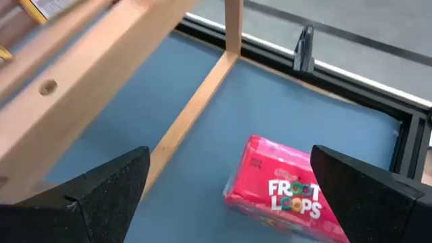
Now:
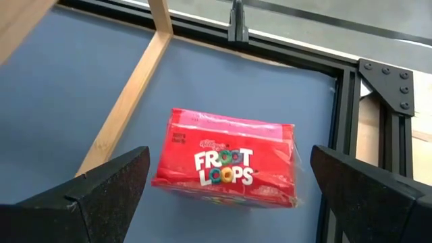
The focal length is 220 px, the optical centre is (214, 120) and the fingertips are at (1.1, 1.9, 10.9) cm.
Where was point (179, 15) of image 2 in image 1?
[249, 39]
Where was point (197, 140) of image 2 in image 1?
[272, 168]
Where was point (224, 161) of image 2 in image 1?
[295, 192]
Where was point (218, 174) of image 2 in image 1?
[288, 202]
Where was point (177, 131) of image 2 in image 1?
[255, 157]
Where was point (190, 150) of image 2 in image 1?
[265, 176]
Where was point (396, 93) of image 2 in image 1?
out of view
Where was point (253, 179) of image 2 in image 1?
[320, 214]
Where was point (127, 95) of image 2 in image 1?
[192, 106]
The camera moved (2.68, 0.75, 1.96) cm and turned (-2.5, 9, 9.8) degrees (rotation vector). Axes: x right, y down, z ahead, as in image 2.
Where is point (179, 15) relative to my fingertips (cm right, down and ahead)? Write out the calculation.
In image 1: (249, 39)
Lens distortion: small
With the camera's turn undone = (249, 39) rotated by (2.5, -9, -9.8) degrees = (199, 27)
Shift in x = 199 − 179 = 20 px
Pixels from centre = 199 − 214 = -15 px
Depth = (focal length × move right − pixels from centre × move ahead) ÷ shift = (220 × 2.68 − (-15) × 1.96) ÷ 20 = (589.6 − (-29.4)) ÷ 20 = 619 ÷ 20 = 30.9 cm
Right of the camera = (x − centre x) × depth ÷ focal length = (179 − 214) × 30.9 ÷ 220 = -4.9 cm
Down from the camera = (y − centre y) × depth ÷ focal length = (15 − 120) × 30.9 ÷ 220 = -14.7 cm
From the fingertips = (right, down, depth) − fingertips = (-4.9, -14.7, 30.9) − (1.1, 1.9, 10.9) = (-6.0, -16.6, 20.0) cm
Is that point where the fingertips would close? no
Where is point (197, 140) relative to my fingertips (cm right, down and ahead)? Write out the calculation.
In image 1: (272, 168)
Lens distortion: small
With the camera's turn undone = (272, 168) rotated by (2.5, -9, -9.8) degrees = (242, 150)
Shift in x = 242 − 197 = 45 px
Pixels from centre = 242 − 214 = 28 px
Depth = (focal length × move right − pixels from centre × move ahead) ÷ shift = (220 × 2.68 − 28 × 1.96) ÷ 45 = (589.6 − 54.88) ÷ 45 = 534.72 ÷ 45 = 11.9 cm
Right of the camera = (x − centre x) × depth ÷ focal length = (197 − 214) × 11.9 ÷ 220 = -0.9 cm
Down from the camera = (y − centre y) × depth ÷ focal length = (140 − 120) × 11.9 ÷ 220 = 1.1 cm
From the fingertips = (right, down, depth) − fingertips = (-0.9, 1.1, 11.9) − (1.1, 1.9, 10.9) = (-2.0, -0.8, 1.0) cm
Is that point where the fingertips would close? maybe
